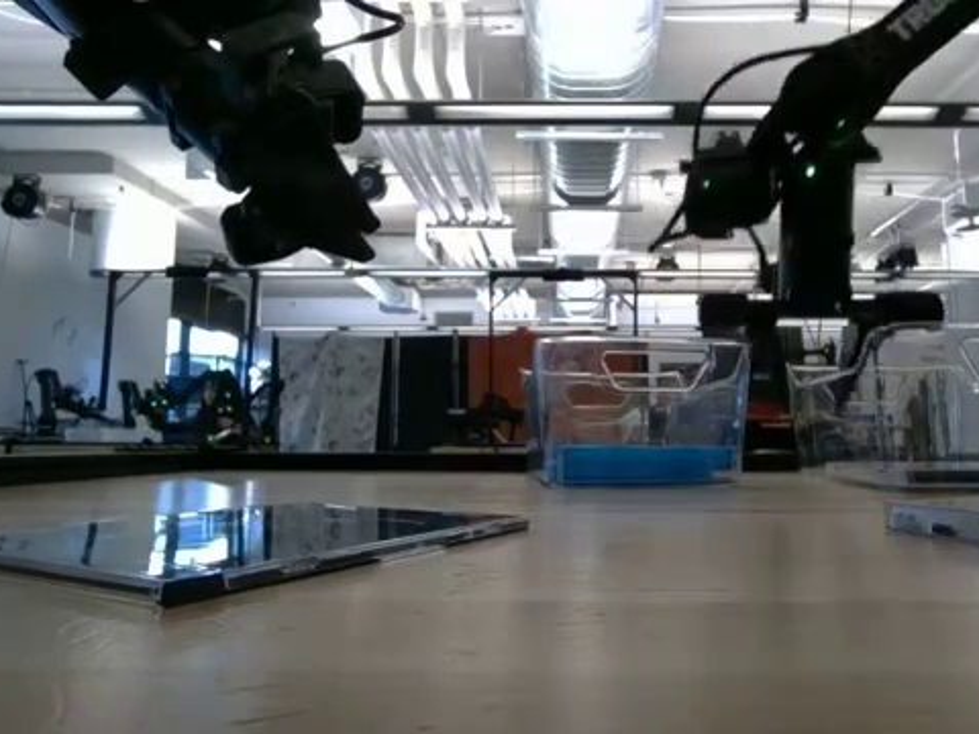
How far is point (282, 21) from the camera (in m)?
0.352
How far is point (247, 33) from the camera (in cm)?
33.8
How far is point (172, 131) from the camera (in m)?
0.420
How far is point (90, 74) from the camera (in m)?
0.418
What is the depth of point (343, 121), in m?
0.465
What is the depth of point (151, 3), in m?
0.412
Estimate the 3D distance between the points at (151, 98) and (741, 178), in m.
0.418
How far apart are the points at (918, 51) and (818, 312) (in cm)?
21.0
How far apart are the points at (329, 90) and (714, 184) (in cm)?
30.2
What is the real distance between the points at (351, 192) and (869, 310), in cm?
40.2
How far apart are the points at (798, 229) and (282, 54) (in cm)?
37.6
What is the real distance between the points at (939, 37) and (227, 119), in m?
0.505
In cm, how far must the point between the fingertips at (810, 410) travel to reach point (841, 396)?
2.8
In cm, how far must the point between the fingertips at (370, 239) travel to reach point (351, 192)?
3.0
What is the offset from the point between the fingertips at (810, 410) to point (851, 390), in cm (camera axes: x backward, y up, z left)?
1.9, 1.8, -2.6
